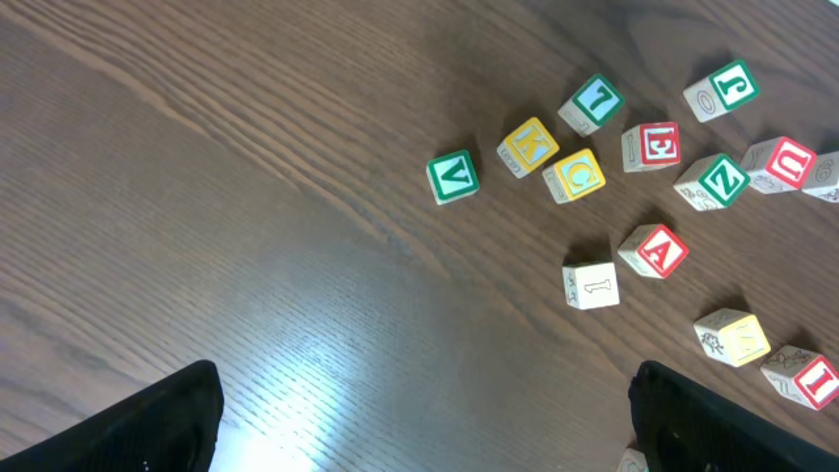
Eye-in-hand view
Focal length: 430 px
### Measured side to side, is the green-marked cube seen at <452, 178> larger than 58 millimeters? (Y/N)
N

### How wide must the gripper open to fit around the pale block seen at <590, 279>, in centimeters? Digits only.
3.5

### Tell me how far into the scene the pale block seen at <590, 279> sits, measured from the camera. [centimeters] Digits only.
30.3

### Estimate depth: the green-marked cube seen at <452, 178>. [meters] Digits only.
0.302

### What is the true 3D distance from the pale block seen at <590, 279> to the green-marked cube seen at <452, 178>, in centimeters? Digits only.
12.2

